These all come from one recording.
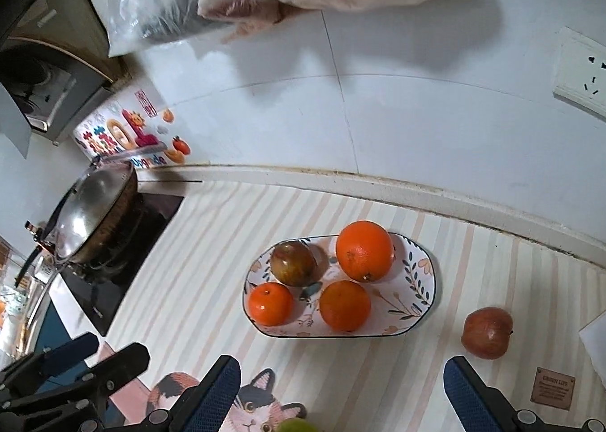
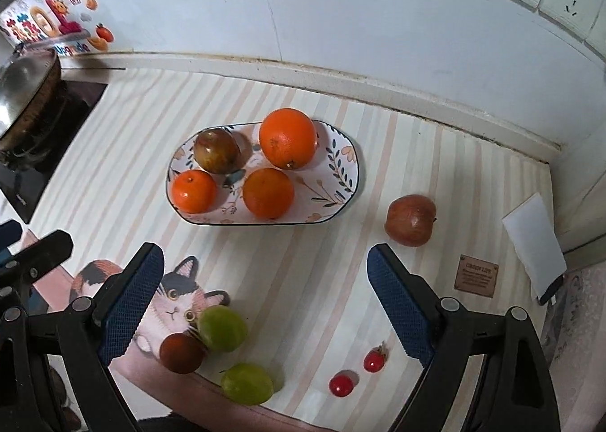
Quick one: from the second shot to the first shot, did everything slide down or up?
down
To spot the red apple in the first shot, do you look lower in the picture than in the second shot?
yes
